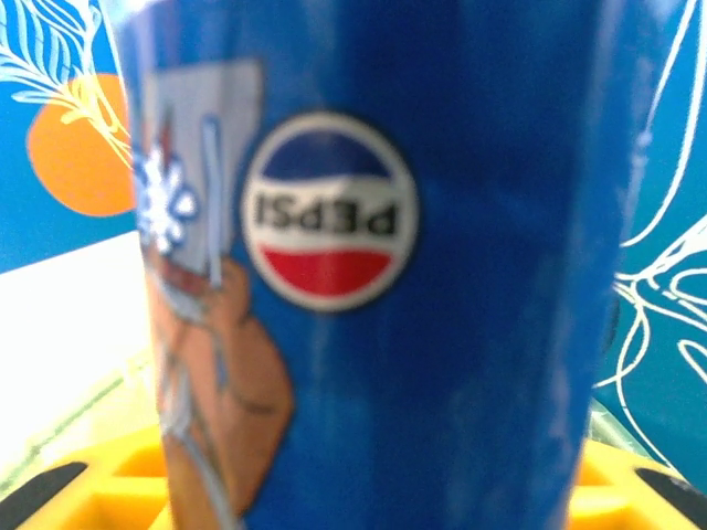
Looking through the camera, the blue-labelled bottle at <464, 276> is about 2 inches away.
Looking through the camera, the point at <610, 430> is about 7 inches away.
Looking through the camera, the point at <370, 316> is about 2 inches away.
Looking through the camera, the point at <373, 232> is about 2 inches away.
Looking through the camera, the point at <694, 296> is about 6 inches away.
